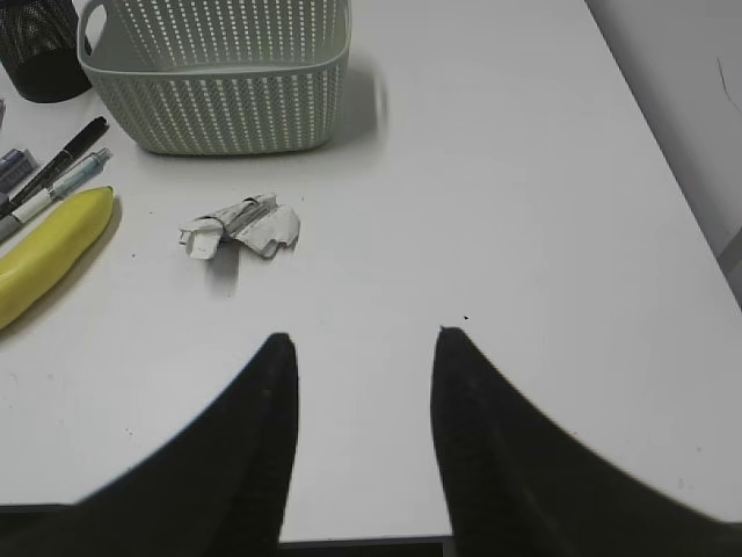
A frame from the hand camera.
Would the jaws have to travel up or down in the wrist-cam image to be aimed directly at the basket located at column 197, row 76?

up

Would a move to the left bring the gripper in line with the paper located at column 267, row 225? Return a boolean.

true

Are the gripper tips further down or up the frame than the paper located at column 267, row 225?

down

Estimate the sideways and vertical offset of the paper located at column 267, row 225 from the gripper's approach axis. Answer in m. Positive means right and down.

-0.07, 0.09

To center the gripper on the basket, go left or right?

left

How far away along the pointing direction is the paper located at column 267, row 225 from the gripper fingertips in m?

0.31

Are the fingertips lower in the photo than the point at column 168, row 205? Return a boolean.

true

